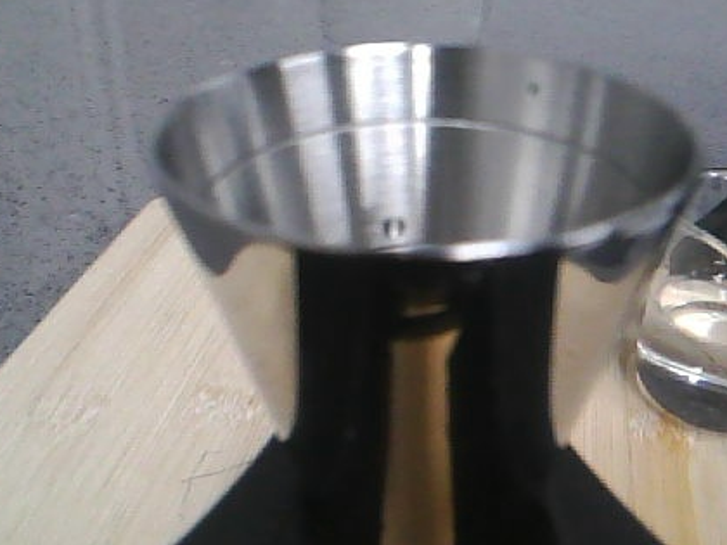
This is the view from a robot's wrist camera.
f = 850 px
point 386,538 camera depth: 8.4cm
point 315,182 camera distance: 10.1cm
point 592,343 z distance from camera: 7.1cm
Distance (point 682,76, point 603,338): 49.5cm
